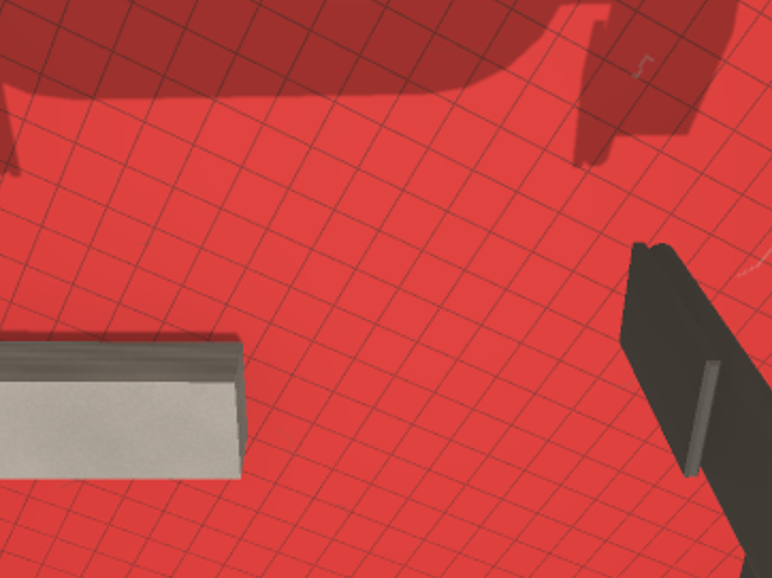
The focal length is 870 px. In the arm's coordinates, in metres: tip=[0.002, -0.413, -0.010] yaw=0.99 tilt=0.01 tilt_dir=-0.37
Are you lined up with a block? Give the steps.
Block: at (101, 410)
Spot straight below the gripper: (310, 181)
Offset right in the image ≈ -0.046 m
Offset up in the image ≈ -0.045 m
Image right, in the arm's axes = (cos(yaw), sin(yaw)) = (cos(0.99), sin(0.99)) = (0.549, 0.836)
Image up, in the arm's axes = (-sin(yaw), cos(yaw)) = (-0.836, 0.549)
Move = offset right × image right + offset up × image up = -0.046 × (0.549, 0.836) + (-0.045) × (-0.836, 0.549) = (0.012, -0.063) m
Goal = tip + move = (0.002, -0.413) + (0.012, -0.063) = (0.014, -0.476) m
Length of the move = √(0.012² + (-0.063)²) = 0.064 m
Lined up (within 0.02 m)? 0.064 ≥ 0.02, so no
